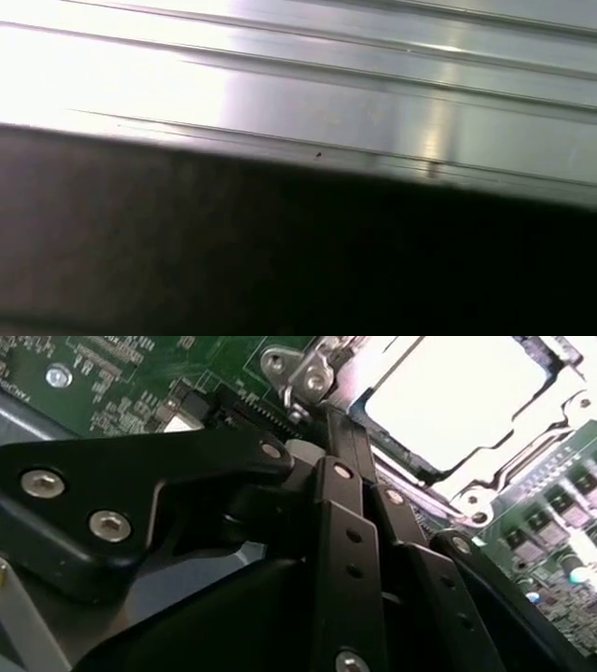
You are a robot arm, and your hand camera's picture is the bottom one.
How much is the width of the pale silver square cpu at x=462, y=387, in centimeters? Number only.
4.4
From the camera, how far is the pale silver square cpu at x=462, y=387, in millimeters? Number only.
144
